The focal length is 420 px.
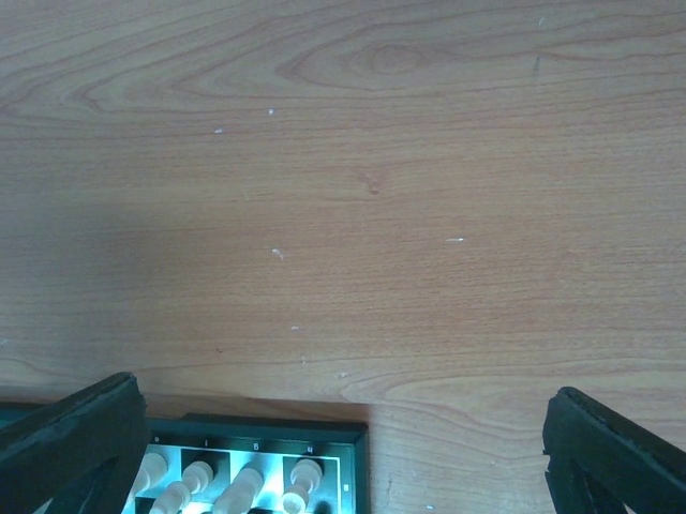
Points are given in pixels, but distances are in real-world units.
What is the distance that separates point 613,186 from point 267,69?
207 millimetres

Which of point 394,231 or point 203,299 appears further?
point 203,299

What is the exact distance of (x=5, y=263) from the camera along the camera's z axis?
11.43 inches

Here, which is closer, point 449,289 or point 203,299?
point 449,289

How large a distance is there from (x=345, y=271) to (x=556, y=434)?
0.546 ft

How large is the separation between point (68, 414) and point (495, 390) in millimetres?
211

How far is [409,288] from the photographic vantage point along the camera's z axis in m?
0.238

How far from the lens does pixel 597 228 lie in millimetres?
220

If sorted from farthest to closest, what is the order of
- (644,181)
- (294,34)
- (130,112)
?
(130,112), (294,34), (644,181)

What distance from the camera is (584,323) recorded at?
8.71 inches

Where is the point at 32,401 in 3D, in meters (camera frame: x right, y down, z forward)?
(-0.214, 0.100, 0.286)

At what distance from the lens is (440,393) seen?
23.5 cm

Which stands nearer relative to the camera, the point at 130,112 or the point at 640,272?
the point at 640,272

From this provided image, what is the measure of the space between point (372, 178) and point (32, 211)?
23.5cm

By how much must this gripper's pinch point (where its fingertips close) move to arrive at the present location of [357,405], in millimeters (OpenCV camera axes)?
(7, 53, 149)

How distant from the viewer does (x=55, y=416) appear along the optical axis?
0.068 meters

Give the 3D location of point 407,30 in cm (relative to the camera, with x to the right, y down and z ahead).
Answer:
(3.7, -12.9, 23.8)

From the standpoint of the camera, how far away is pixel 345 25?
24.5 centimetres

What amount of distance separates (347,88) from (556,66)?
11.4cm

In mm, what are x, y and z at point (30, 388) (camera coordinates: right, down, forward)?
(-216, 91, 287)

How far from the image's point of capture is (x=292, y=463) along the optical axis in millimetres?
234

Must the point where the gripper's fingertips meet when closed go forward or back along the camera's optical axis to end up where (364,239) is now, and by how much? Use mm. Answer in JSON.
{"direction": "forward", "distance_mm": 148}

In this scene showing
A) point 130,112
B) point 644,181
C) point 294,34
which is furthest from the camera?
point 130,112

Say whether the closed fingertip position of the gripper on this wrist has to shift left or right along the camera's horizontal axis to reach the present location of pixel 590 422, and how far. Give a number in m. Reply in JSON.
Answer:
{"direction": "right", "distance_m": 0.044}

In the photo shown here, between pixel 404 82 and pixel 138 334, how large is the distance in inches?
8.95

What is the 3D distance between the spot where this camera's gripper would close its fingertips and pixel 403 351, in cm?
14.9

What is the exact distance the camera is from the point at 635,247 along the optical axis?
8.53 inches
